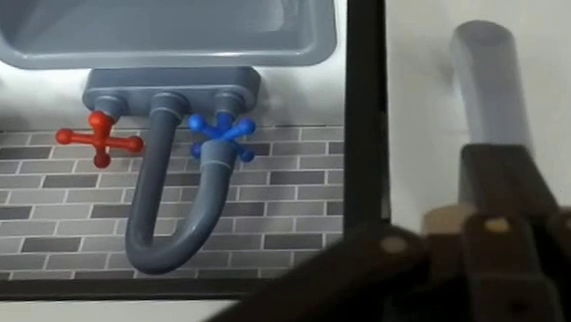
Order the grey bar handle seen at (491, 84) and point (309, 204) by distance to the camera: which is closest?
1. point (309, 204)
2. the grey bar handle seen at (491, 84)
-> 2
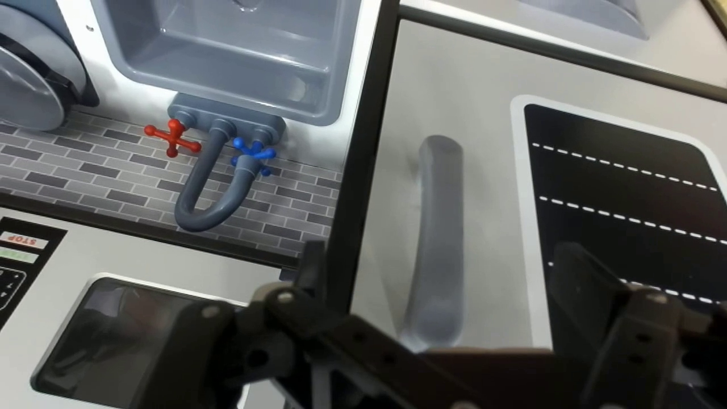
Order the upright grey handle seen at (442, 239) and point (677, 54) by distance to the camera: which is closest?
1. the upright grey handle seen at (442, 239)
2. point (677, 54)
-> 1
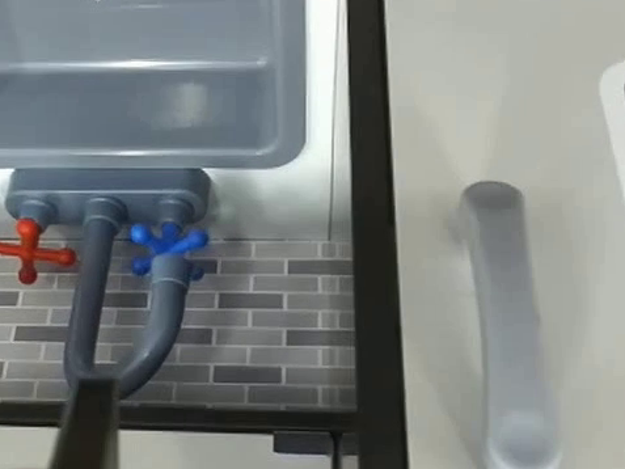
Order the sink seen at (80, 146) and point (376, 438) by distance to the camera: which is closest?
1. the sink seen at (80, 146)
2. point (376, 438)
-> 2
